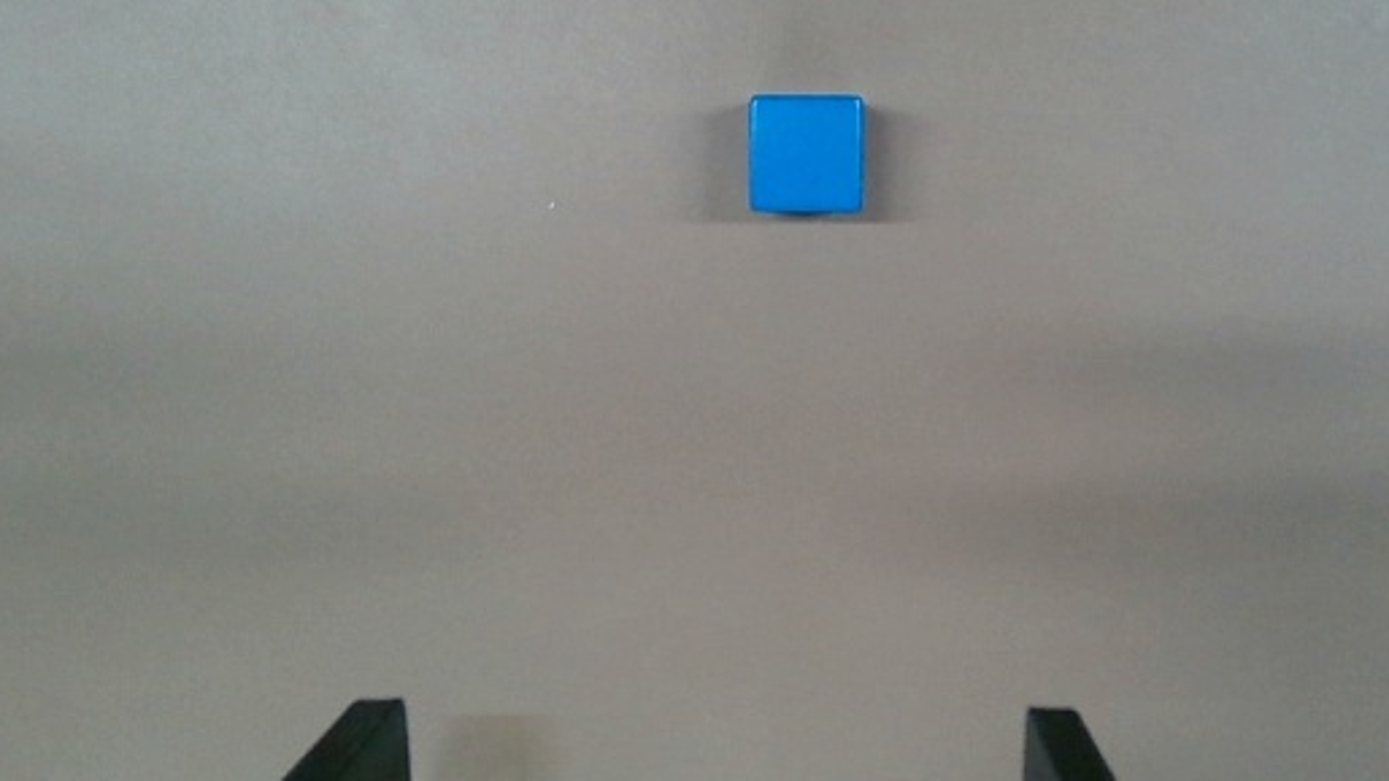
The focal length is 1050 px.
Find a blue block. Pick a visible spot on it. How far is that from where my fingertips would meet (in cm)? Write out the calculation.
Where the fingertips would meet: at (727, 733), depth ≈ 16.4 cm
Blue block: at (803, 139), depth ≈ 45.6 cm
Ahead = object depth − fingertip depth = 45.6 − 16.4 = 29.2 cm
Right of the fingertips ≈ 1.4 cm
Down from the fingertips ≈ -15.3 cm
Distance = √(ahead² + right² + down²) = √(29.2² + 1.4² + (-15.3)²) = 33.0 cm
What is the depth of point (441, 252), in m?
0.51
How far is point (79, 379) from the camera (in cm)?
53.1
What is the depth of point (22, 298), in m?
0.52
